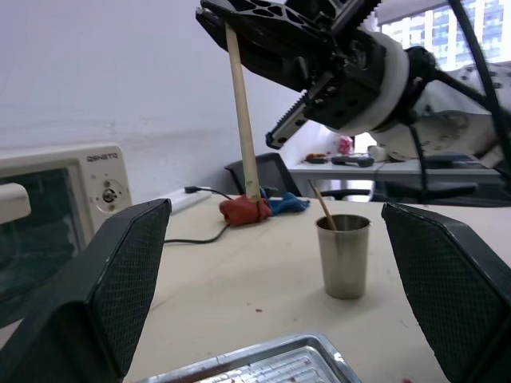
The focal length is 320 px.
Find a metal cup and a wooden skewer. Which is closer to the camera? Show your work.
Metal cup: at (343, 247), depth: about 35.0 cm
Wooden skewer: at (231, 36), depth: about 15.8 cm
Compare the depths: 15.8 < 35.0
Closer to the camera: wooden skewer
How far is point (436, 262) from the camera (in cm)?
7.4
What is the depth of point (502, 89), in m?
0.221
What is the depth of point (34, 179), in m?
0.306
